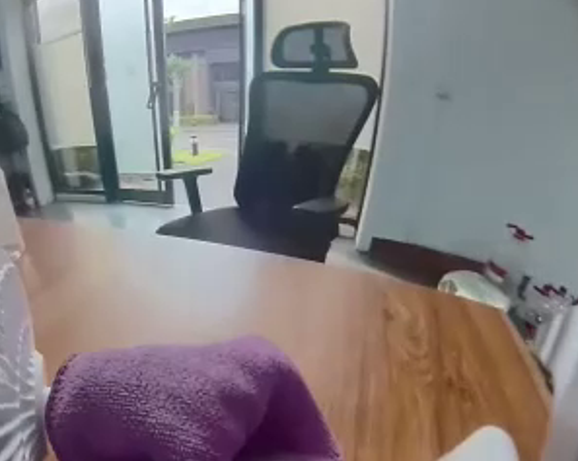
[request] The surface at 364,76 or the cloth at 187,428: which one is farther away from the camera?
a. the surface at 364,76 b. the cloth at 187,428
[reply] a
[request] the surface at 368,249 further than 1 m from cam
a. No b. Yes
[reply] b
